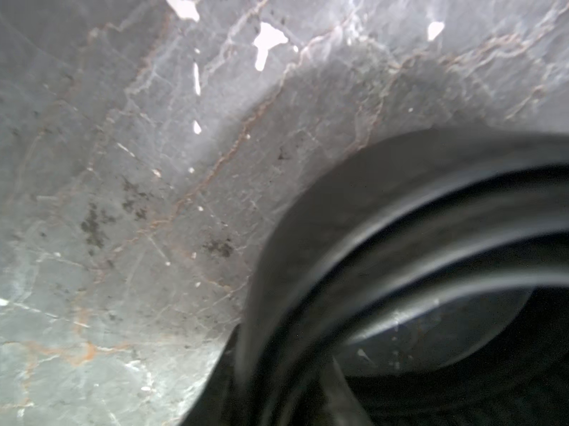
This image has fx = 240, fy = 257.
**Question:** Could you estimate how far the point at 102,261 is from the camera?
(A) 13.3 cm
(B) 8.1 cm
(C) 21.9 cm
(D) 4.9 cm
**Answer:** (B)

